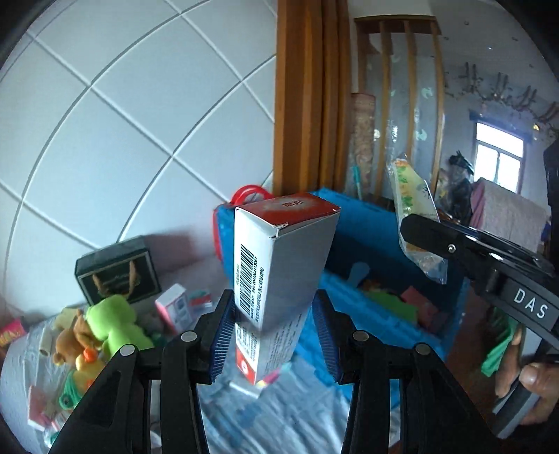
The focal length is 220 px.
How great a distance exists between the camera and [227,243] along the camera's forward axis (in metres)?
0.537

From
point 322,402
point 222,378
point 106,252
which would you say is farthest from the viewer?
point 106,252

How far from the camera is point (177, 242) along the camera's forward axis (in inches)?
31.16

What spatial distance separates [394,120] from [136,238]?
1.731 meters

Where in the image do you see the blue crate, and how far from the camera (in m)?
(381, 241), 0.596 m

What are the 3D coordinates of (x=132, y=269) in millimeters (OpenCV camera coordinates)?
(-444, 98, 562)

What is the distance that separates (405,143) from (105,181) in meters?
1.731

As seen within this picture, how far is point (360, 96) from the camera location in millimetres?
1065

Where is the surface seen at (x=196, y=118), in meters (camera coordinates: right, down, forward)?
(-0.288, -0.440, 0.662)

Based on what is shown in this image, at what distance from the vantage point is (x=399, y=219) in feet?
0.402

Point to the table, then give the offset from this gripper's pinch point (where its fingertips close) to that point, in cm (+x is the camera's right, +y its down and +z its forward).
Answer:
(280, 412), offset (1.0, 33.4, 21.6)

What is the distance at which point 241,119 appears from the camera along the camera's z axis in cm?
78.7

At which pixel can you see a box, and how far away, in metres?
(117, 271), 0.533 metres

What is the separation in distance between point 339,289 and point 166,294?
452 millimetres

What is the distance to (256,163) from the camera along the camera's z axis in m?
0.923

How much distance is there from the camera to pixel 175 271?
0.793 m

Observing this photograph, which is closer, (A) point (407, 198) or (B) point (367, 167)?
(A) point (407, 198)

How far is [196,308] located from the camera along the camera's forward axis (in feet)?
2.028

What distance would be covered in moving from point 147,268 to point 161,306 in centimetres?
20.1

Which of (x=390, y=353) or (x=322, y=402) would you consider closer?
(x=390, y=353)
